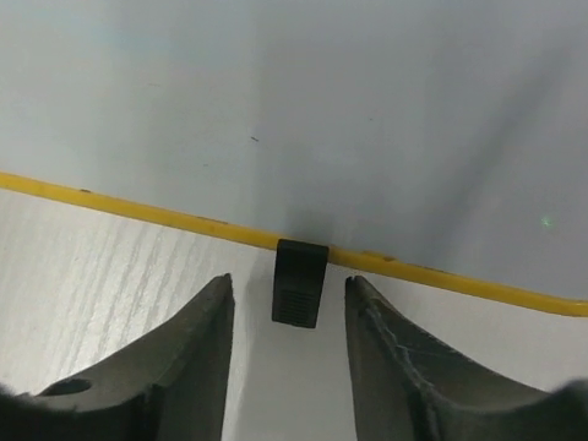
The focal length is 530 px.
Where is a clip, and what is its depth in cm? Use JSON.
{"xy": [299, 286], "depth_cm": 14.6}
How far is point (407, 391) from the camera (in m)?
0.071
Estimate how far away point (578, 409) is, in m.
0.033
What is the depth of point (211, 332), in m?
0.106
